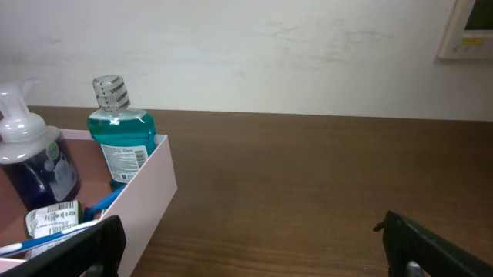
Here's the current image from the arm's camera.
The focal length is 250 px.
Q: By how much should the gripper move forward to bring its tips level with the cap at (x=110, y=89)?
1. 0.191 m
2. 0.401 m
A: 1
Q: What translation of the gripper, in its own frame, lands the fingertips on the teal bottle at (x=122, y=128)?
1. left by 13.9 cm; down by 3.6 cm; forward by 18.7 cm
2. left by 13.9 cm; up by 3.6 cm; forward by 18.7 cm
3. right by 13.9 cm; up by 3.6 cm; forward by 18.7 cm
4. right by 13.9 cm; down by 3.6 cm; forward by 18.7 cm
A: 1
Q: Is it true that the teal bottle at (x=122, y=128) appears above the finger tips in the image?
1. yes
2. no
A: 1
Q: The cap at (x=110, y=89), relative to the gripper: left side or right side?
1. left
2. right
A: 1
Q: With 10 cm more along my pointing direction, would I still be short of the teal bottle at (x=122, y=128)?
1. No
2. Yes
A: 2
